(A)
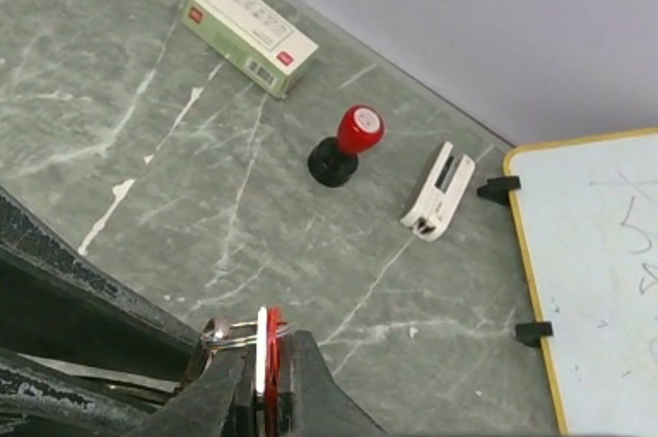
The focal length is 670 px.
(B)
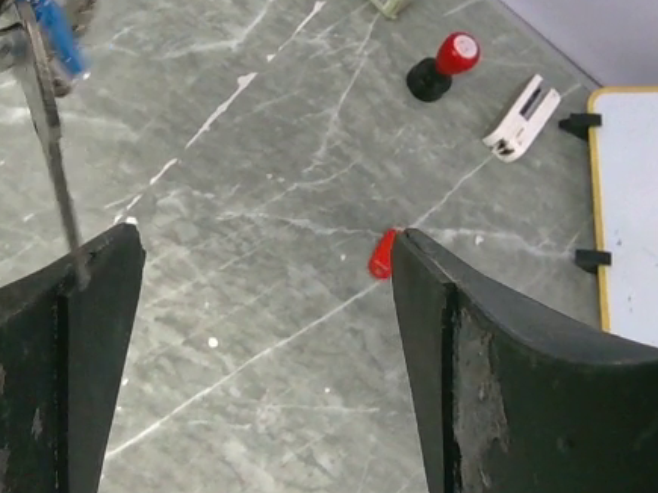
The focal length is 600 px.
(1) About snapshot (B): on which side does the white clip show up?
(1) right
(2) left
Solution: (1)
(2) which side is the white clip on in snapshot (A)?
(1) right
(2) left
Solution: (1)
